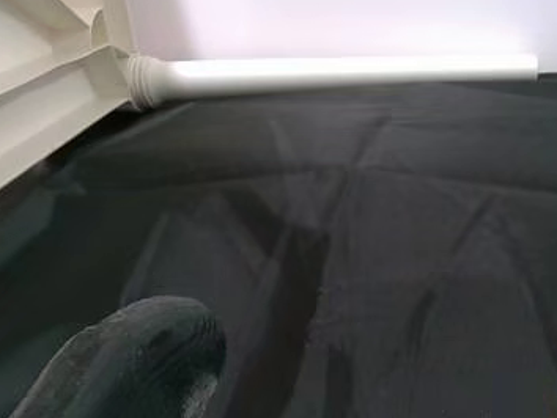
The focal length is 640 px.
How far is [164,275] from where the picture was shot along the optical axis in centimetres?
27.9

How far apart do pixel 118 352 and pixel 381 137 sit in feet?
1.257

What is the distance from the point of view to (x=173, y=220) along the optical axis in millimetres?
336

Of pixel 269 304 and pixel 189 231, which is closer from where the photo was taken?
pixel 269 304

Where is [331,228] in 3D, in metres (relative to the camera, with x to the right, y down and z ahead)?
(0.026, 0.010, 0.309)

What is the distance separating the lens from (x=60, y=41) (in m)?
0.493

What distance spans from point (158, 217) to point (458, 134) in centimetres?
21.8

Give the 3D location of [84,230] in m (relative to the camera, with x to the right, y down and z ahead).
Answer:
(-0.098, 0.011, 0.333)

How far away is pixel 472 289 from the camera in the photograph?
0.790ft

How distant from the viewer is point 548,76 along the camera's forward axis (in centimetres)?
56.9

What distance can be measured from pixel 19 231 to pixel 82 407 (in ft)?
0.962

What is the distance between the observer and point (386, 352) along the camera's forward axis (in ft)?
0.695

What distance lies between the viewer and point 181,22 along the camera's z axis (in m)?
0.649

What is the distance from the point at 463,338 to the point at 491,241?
3.12 inches

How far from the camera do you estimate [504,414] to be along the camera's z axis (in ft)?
0.583

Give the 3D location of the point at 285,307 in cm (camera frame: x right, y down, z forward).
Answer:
(0.3, 3.8, 24.6)

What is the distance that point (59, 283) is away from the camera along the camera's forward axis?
11.08 inches

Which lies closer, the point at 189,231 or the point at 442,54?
the point at 189,231

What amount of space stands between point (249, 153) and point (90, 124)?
0.164 m

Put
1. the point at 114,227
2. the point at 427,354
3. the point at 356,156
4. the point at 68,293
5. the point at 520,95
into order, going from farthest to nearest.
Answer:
1. the point at 520,95
2. the point at 356,156
3. the point at 114,227
4. the point at 68,293
5. the point at 427,354

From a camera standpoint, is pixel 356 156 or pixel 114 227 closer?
pixel 114 227

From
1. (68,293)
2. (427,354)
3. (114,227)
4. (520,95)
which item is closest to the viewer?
(427,354)

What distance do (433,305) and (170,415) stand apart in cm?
16.9
